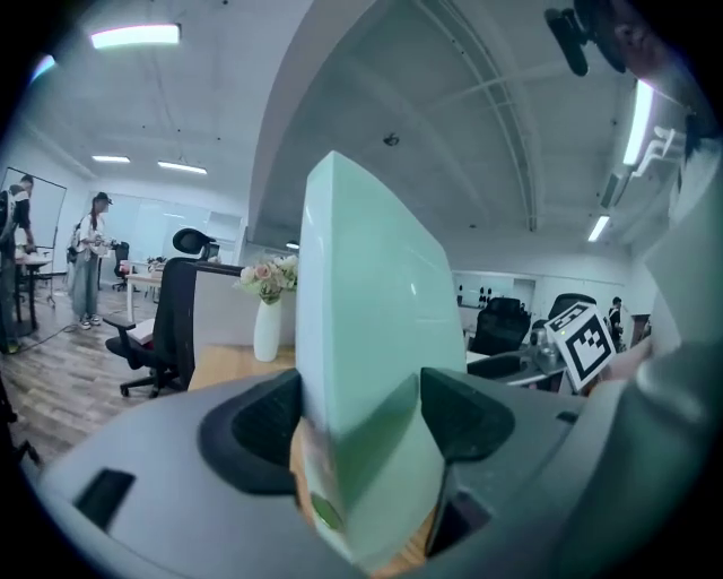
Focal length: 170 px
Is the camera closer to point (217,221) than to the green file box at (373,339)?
no
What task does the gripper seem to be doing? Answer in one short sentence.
It seems to be gripping a pale green box-like object to pick it up or place it.
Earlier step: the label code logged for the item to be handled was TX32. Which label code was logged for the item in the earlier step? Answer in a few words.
Label code TX32
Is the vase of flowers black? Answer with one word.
No
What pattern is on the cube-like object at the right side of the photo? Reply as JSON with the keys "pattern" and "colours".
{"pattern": "square fiducial marker", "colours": ["black", "white"]}
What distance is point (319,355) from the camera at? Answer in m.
~0.068 meters
